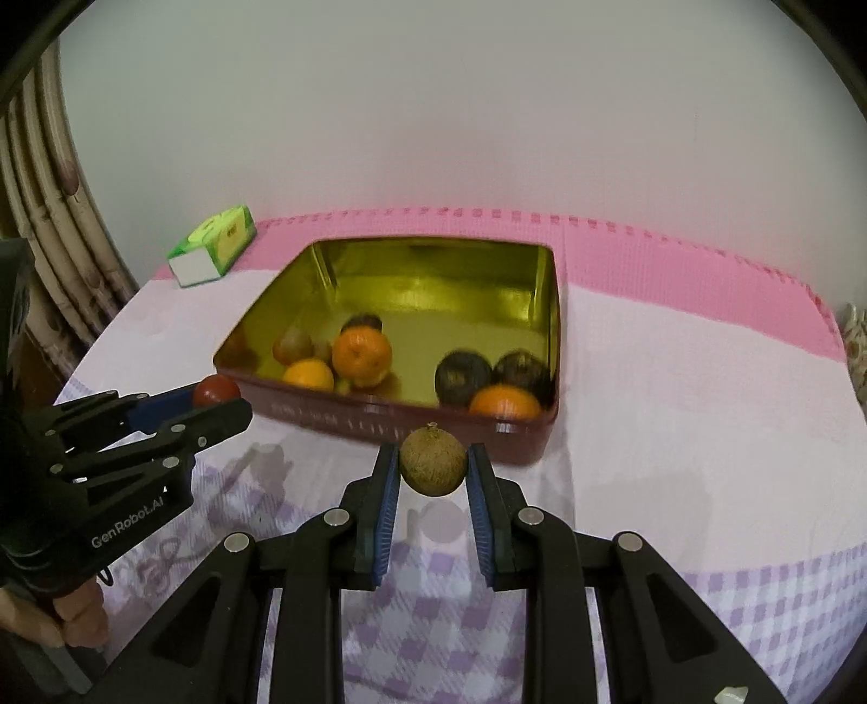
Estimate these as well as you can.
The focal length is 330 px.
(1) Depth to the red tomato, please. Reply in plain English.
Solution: The distance between the camera and the red tomato comes out to 0.147 m.
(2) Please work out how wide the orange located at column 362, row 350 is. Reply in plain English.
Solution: The span of the orange located at column 362, row 350 from edge to edge is 0.043 m.
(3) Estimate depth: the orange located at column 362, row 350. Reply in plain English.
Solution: The z-distance from the camera to the orange located at column 362, row 350 is 0.218 m.
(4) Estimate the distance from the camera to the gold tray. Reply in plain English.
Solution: In this image, the depth of the gold tray is roughly 0.303 m.
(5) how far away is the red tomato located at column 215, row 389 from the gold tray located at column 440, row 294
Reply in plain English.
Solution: Between the gold tray located at column 440, row 294 and the red tomato located at column 215, row 389, the distance is 0.213 m.
